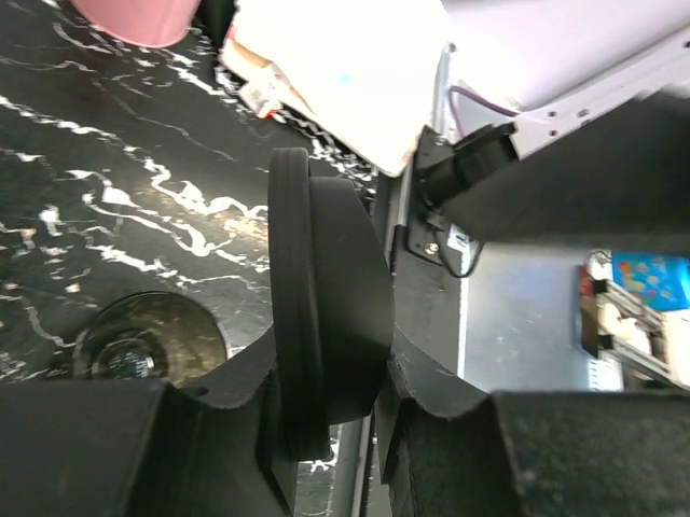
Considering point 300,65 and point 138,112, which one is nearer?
point 138,112

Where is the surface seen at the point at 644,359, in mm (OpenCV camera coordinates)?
(582, 190, 813)

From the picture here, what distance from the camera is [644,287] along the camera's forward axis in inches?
35.82

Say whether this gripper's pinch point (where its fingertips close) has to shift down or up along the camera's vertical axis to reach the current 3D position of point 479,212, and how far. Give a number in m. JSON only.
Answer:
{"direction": "up", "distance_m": 0.031}

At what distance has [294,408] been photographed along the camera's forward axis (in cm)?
8.0

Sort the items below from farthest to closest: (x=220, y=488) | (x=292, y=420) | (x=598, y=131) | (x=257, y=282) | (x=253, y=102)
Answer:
1. (x=253, y=102)
2. (x=257, y=282)
3. (x=598, y=131)
4. (x=292, y=420)
5. (x=220, y=488)

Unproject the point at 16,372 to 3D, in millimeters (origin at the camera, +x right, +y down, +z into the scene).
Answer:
(-219, 73, 276)

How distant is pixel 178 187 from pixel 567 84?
708 millimetres

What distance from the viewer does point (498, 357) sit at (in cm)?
57.9

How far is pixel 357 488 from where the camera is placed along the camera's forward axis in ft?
1.335

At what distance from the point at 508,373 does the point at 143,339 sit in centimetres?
47.1

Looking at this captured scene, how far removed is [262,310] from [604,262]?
0.760 meters

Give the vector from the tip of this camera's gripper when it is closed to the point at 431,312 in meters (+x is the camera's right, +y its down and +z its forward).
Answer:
(0.107, 0.043, 0.371)

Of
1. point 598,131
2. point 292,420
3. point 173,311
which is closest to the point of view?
point 292,420

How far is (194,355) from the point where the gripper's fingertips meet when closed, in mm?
239

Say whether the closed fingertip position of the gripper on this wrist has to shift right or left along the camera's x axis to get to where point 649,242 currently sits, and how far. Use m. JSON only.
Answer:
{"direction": "right", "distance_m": 0.064}

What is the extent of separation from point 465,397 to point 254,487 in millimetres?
36

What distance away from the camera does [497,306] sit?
0.604 meters

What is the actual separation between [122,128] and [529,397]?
0.400 meters

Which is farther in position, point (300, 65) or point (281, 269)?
point (300, 65)

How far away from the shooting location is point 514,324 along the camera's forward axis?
0.621 meters

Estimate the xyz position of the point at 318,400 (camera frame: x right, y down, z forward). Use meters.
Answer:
(-0.006, 0.029, 0.087)

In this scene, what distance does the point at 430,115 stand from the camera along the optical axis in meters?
0.618

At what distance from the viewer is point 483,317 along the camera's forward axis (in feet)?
1.900

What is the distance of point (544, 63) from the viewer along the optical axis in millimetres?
715

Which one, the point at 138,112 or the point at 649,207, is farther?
the point at 138,112

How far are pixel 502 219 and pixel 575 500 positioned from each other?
7.4 cm
